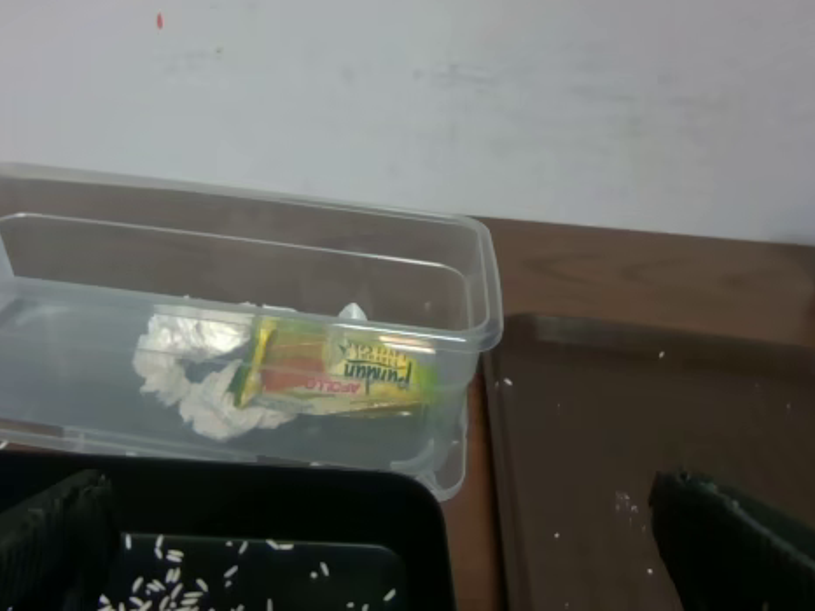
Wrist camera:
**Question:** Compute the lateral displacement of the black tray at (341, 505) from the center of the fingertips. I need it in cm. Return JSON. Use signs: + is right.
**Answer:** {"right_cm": -1.8}

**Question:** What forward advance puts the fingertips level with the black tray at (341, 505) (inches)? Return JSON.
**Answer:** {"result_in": 4.8}

